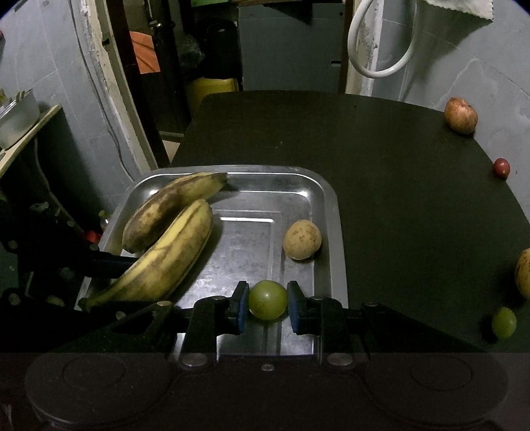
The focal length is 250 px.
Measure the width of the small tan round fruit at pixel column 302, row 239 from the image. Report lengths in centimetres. 2.9 cm
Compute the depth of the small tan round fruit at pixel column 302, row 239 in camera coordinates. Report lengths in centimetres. 17.1 cm
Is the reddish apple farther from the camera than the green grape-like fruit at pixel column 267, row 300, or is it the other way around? The reddish apple
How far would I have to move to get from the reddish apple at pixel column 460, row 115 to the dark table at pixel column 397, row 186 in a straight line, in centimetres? 22.6 cm
